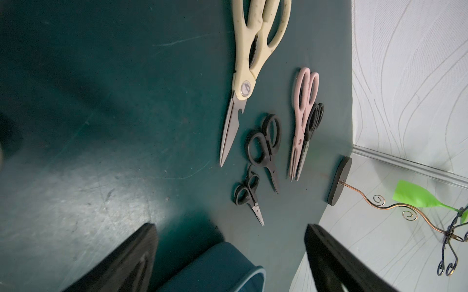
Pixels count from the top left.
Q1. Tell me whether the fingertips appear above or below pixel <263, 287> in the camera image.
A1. Above.

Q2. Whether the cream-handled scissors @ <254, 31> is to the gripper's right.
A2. Yes.

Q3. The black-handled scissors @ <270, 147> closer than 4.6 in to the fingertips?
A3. No.

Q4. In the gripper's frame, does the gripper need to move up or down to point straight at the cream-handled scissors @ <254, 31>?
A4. up

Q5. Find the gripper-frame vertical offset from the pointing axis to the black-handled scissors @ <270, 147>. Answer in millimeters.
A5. down: 26

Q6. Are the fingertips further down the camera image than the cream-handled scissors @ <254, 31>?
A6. Yes.

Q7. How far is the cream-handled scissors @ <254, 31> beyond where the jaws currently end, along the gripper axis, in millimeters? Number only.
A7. 122

